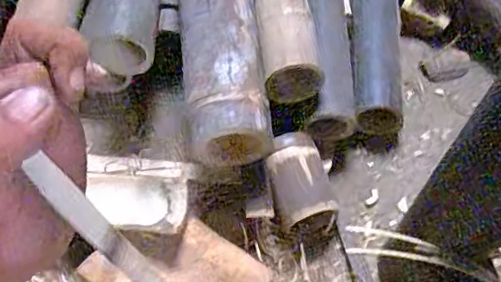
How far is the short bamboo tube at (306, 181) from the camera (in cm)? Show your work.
Opposite edges: (284, 135), (316, 243)
Real size ≈ 12.7 cm
Apparent size = sqrt((316 - 284)^2 + (243 - 135)^2) = 113 px
Focal length ≈ 520 px
Distance from the camera = focal length * real size / apparent size = 520 * 12.7 / 113 = 58.4 cm
